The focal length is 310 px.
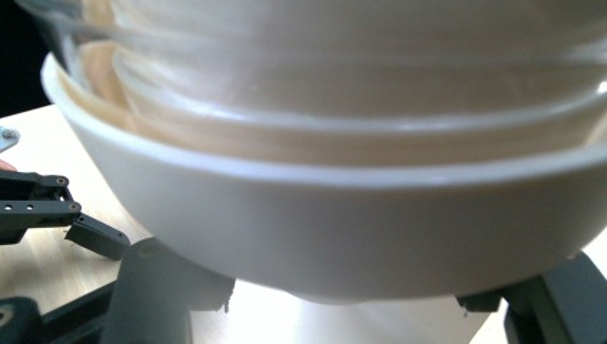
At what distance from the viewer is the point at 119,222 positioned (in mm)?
265

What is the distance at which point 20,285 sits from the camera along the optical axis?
21.9 cm

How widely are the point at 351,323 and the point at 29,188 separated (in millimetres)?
231

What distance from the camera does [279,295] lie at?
0.20 meters

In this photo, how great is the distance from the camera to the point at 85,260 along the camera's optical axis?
0.776 feet

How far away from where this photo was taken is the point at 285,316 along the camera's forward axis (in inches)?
7.67

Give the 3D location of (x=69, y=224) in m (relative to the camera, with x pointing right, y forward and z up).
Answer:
(-0.168, 0.222, -0.038)

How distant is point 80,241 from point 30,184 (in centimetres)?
5.0

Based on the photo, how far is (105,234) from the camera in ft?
0.72

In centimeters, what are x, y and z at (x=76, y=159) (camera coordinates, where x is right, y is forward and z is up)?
(-24.9, 33.9, 1.3)

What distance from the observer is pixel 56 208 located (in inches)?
8.33

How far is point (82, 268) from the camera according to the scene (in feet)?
0.76
